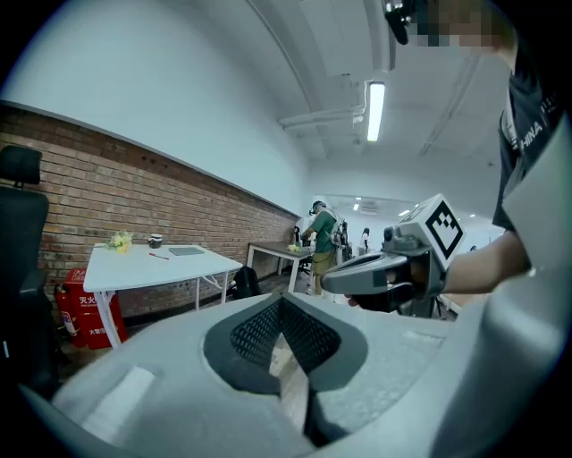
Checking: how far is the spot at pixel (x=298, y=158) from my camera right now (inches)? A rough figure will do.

Looks like 112 in.

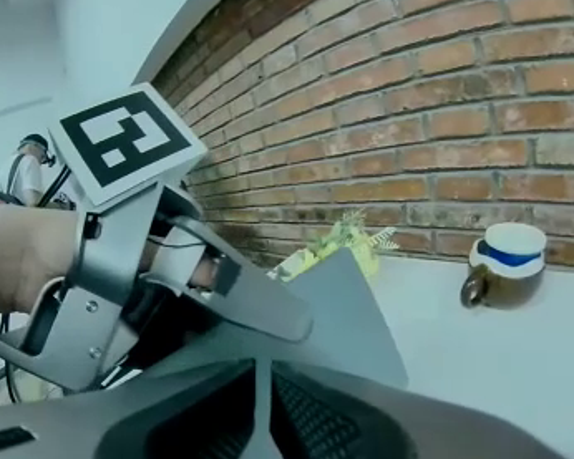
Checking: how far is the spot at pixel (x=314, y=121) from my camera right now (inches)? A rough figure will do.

Looks like 23 in.

